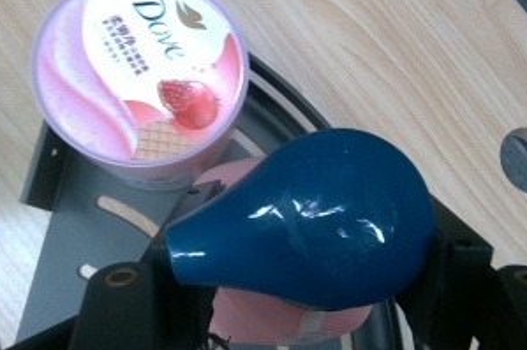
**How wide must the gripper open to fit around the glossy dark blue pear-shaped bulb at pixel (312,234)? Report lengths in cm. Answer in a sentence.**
In reality, the glossy dark blue pear-shaped bulb at pixel (312,234) is 3.5 centimeters wide.

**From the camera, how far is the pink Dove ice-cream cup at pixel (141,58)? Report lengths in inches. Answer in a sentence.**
The estimated depth of the pink Dove ice-cream cup at pixel (141,58) from the camera is 6.7 inches.

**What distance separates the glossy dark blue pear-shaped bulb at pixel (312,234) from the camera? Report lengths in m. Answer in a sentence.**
Seen from the camera, the glossy dark blue pear-shaped bulb at pixel (312,234) lies at a depth of 0.072 meters.

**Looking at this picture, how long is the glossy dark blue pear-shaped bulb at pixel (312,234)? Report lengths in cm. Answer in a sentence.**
Based on the photo, the length of the glossy dark blue pear-shaped bulb at pixel (312,234) is estimated at 5.3 centimeters.

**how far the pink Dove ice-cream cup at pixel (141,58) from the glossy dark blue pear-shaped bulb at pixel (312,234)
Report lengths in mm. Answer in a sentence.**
A straight line from the pink Dove ice-cream cup at pixel (141,58) to the glossy dark blue pear-shaped bulb at pixel (312,234) would be 136 millimeters long.

